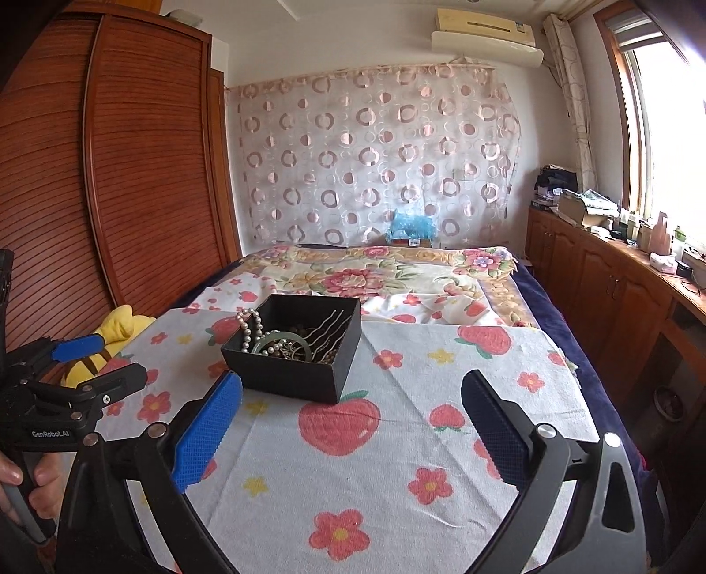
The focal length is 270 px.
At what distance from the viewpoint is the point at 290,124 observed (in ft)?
5.928

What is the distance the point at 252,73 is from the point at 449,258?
220.7 cm

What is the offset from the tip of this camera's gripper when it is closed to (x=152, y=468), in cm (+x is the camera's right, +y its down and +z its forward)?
(-4.8, 0.4, -8.8)

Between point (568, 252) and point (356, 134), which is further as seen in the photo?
point (356, 134)

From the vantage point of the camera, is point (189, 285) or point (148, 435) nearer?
point (148, 435)

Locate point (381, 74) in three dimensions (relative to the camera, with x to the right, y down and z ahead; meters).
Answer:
(0.227, -1.673, 1.526)

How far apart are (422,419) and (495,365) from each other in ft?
0.402

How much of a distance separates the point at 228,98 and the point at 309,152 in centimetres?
98.1

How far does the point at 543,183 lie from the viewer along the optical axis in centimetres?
155.3

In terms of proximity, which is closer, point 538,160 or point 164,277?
point 164,277

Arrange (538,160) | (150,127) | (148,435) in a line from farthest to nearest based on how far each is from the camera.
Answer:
(538,160) → (150,127) → (148,435)

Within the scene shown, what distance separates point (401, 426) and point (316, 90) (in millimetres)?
2261

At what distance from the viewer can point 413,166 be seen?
6.065 feet

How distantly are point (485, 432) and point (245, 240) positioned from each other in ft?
8.344

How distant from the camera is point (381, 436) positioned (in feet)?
0.738

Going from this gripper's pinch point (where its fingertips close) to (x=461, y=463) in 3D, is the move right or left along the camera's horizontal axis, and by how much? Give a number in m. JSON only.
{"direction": "right", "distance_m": 0.093}

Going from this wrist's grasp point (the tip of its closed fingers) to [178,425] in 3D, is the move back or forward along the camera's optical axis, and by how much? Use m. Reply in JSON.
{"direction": "back", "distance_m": 0.069}

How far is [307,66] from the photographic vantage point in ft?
5.141

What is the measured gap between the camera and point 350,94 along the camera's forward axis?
163.9 centimetres

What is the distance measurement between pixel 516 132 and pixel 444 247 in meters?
1.145

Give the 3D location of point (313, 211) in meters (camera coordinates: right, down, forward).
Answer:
(-0.306, -0.698, 2.123)

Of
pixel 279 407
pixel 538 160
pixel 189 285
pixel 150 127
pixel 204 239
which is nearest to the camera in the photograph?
pixel 279 407

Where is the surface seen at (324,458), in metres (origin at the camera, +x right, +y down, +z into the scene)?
(-0.024, 0.141, 0.207)

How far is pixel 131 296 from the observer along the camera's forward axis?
0.768m

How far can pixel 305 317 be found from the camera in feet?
1.194

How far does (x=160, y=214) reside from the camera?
34.98 inches

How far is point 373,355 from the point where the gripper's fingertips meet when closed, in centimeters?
20.5
